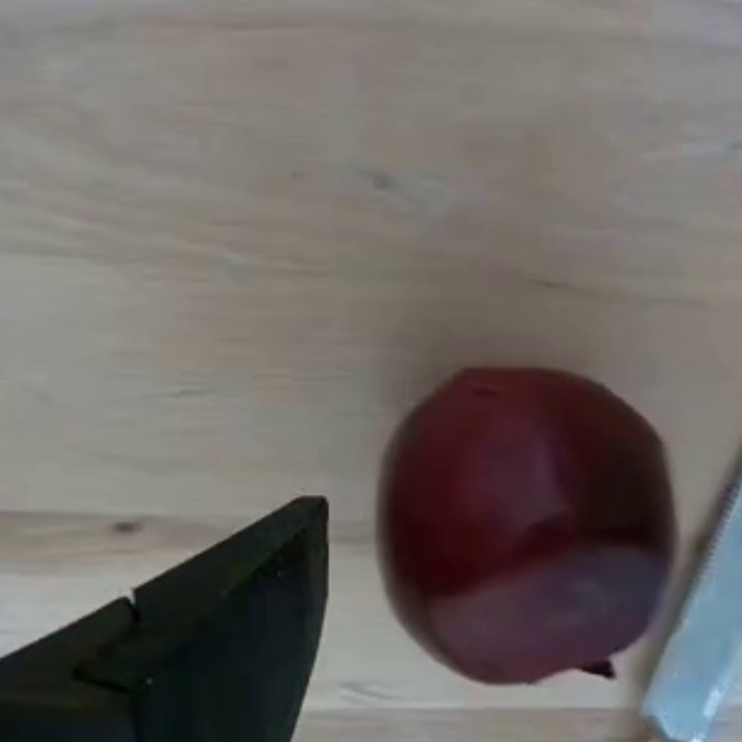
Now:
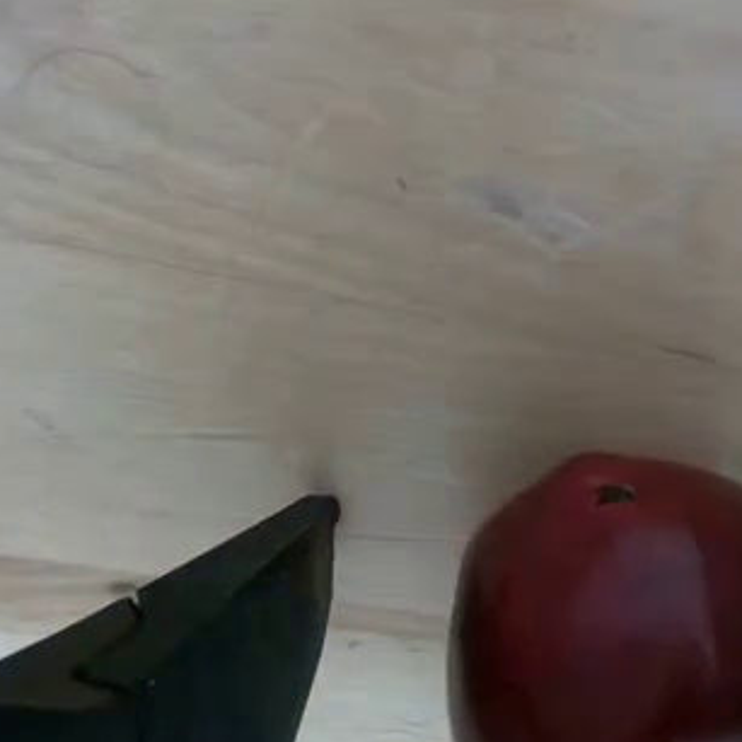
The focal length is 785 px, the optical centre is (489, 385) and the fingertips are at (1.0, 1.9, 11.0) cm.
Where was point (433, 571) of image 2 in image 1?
[361, 476]
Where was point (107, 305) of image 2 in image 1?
[80, 296]
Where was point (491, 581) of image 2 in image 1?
[404, 477]
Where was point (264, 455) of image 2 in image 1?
[223, 404]
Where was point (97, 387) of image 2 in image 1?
[84, 364]
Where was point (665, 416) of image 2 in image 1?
[537, 334]
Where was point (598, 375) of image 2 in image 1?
[476, 307]
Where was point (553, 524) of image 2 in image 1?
[444, 425]
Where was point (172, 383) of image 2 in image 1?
[142, 353]
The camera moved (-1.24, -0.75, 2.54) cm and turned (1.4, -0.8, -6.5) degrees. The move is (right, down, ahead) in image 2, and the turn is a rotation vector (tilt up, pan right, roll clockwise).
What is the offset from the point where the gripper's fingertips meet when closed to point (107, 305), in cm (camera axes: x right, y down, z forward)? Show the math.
In image 1: (80, 296)
Lens distortion: small
Without the rotation = (80, 296) rotated by (-1.4, 0.8, 6.5) degrees = (107, 271)
Parallax in y = 271 − 305 = -34 px
Pixels from centre = 271 − 385 = -114 px
Depth = (focal length × move down − pixels from centre × move ahead) ÷ parallax = (785 × (-0.75) − (-114) × 2.54) ÷ (-34) = (-588.75 − (-289.56)) ÷ (-34) = -299.19 ÷ (-34) = 8.8 cm
Right of the camera = (x − centre x) × depth ÷ focal length = (107 − 489) × 8.8 ÷ 785 = -4.3 cm
Down from the camera = (y − centre y) × depth ÷ focal length = (305 − 385) × 8.8 ÷ 785 = -0.9 cm
Offset = (right, down, depth) − fingertips = (-4.3, -0.9, 8.8) − (1.0, 1.9, 11.0) = (-5.3, -2.8, -2.2) cm
Between the fingers? no
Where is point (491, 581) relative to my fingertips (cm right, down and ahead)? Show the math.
In image 1: (404, 477)
Lens distortion: small
Without the rotation = (404, 477) rotated by (-1.4, 0.8, 6.5) degrees = (404, 487)
Parallax in y = 487 − 581 = -94 px
Pixels from centre = 487 − 385 = 102 px
Depth = (focal length × move down − pixels from centre × move ahead) ÷ parallax = (785 × (-0.75) − 102 × 2.54) ÷ (-94) = (-588.75 − 259.08) ÷ (-94) = -847.83 ÷ (-94) = 9.0 cm
Right of the camera = (x − centre x) × depth ÷ focal length = (491 − 489) × 9.0 ÷ 785 = 0.0 cm
Down from the camera = (y − centre y) × depth ÷ focal length = (581 − 385) × 9.0 ÷ 785 = 2.2 cm
Offset = (right, down, depth) − fingertips = (0.0, 2.2, 9.0) − (1.0, 1.9, 11.0) = (-1.0, 0.3, -2.0) cm
Between the fingers? yes
